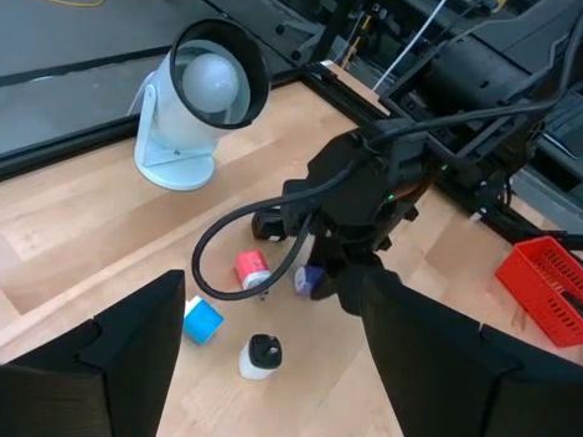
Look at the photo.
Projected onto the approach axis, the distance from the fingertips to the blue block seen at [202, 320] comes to 21cm.
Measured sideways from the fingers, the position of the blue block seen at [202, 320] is 4cm left.
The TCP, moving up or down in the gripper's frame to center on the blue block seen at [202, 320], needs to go 16cm down.
